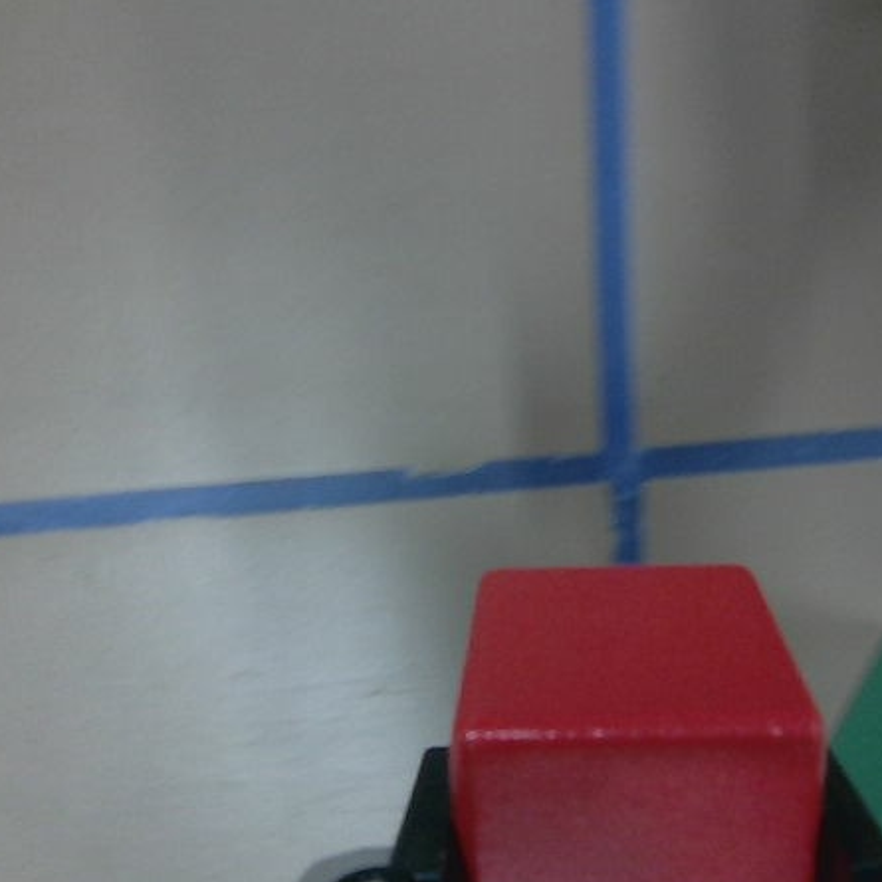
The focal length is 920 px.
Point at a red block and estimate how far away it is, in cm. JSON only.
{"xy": [639, 756], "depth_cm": 11.6}
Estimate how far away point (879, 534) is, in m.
0.280
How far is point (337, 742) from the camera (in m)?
0.287
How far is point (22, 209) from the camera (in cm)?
24.8
